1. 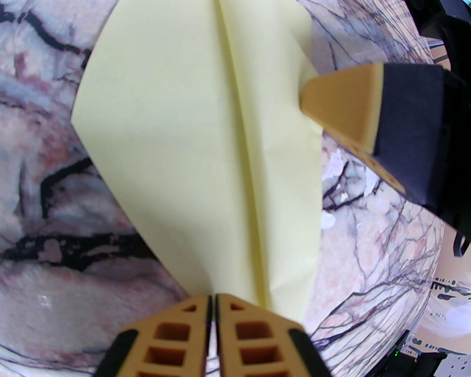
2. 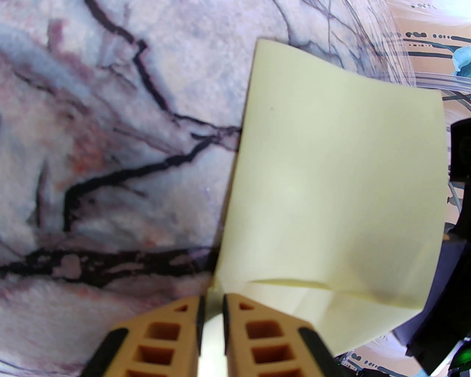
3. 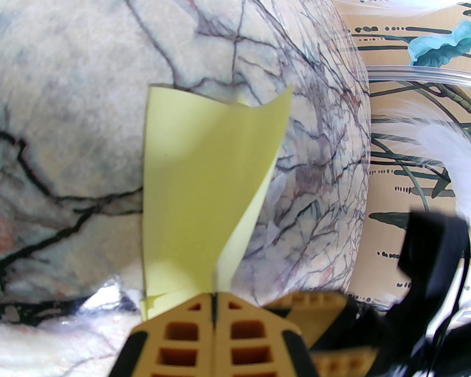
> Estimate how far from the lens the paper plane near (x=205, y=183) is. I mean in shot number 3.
Roughly 13 centimeters
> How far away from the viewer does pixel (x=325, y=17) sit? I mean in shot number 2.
Roughly 12 centimeters
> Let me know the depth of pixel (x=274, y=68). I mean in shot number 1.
Roughly 10 centimeters
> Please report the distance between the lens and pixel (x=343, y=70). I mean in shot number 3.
Roughly 33 centimeters
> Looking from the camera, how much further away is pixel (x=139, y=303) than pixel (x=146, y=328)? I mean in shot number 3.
Roughly 5 centimeters
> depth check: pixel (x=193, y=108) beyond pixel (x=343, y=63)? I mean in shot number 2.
No
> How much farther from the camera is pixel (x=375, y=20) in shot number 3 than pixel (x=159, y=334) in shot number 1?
30 centimeters
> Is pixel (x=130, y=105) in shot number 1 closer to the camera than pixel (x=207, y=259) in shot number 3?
Yes
